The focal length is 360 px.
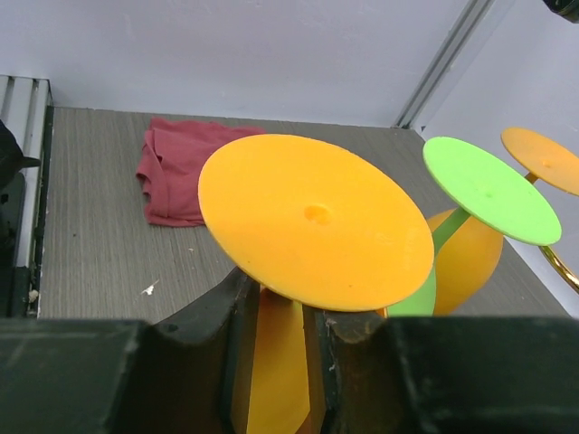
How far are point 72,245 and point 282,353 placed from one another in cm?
34.9

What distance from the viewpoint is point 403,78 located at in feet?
2.492

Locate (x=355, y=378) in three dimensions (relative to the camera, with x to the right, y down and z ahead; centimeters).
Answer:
(1.0, 2.3, 5.2)

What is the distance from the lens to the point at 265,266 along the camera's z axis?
9.2 centimetres

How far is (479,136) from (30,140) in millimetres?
756

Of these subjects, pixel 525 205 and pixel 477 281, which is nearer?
pixel 525 205

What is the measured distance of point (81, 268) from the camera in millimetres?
368

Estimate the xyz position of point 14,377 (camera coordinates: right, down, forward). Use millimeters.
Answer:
(-24, 14, 31)

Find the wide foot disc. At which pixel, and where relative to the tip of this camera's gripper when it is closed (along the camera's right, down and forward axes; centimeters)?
(317, 221), offset (1.2, -1.8, -4.3)

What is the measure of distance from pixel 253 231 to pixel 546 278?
67.3 cm

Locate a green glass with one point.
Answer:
(493, 190)

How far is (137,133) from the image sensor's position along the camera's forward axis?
53.0 centimetres

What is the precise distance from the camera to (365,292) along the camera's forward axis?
91mm

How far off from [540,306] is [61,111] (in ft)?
2.552

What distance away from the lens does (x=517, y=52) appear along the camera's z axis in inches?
24.54

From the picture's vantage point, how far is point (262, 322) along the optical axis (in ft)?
0.389

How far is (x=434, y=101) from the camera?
2.578ft

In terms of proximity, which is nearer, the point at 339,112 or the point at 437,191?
the point at 437,191

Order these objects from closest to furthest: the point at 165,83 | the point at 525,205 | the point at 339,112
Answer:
the point at 525,205, the point at 165,83, the point at 339,112
